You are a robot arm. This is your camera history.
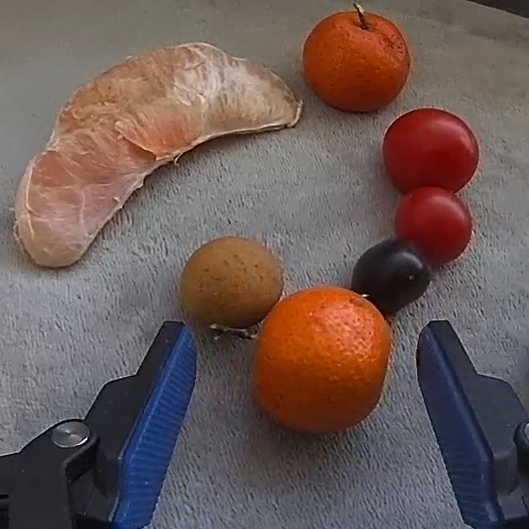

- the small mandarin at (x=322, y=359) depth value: 4.2 inches.
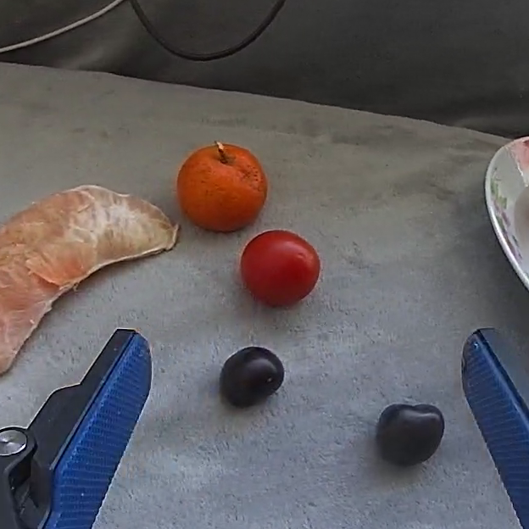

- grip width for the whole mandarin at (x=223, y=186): 1.6 inches.
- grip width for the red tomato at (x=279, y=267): 1.3 inches.
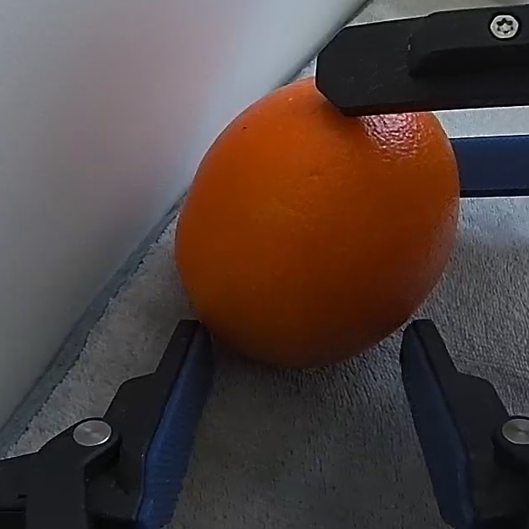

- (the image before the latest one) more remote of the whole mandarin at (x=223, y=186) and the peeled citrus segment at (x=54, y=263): The whole mandarin.
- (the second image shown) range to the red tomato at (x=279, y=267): 8.1 inches.
